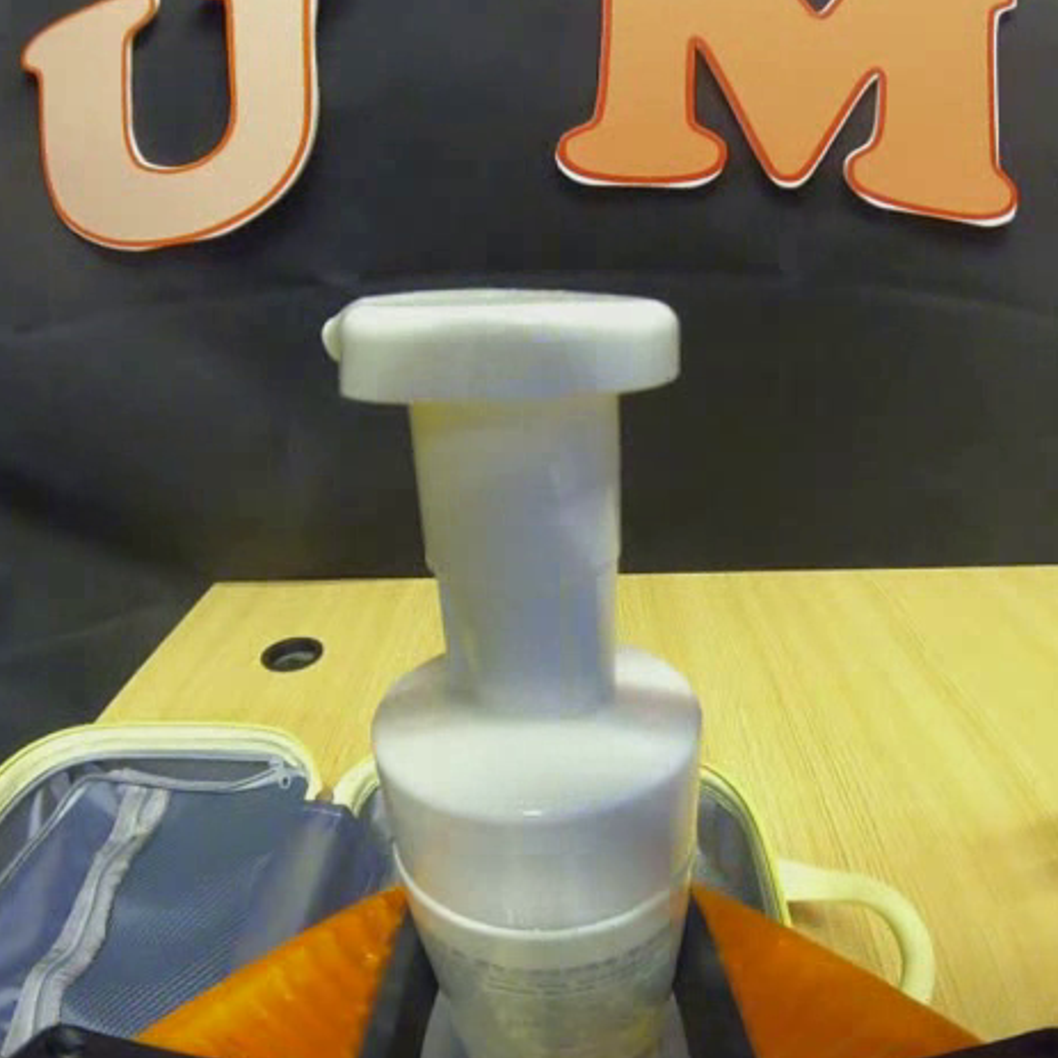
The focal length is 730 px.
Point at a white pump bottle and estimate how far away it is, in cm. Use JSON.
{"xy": [526, 764], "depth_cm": 8.8}
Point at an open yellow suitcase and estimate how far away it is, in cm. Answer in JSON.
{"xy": [103, 878], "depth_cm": 32.2}
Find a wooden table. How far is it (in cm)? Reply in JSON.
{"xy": [926, 718], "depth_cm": 49.5}
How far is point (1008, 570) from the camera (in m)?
0.681
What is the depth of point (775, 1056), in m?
0.079
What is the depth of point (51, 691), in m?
0.695
